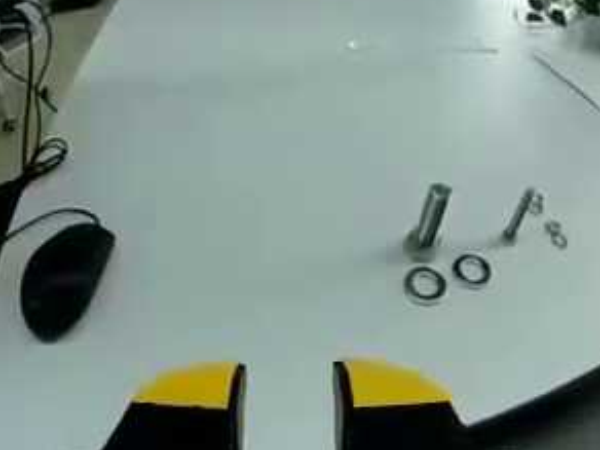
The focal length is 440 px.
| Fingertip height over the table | 0.163m |
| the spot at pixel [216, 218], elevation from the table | 0.000m |
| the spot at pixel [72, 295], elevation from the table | 0.021m |
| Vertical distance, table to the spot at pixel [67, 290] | 0.024m |
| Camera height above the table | 0.281m |
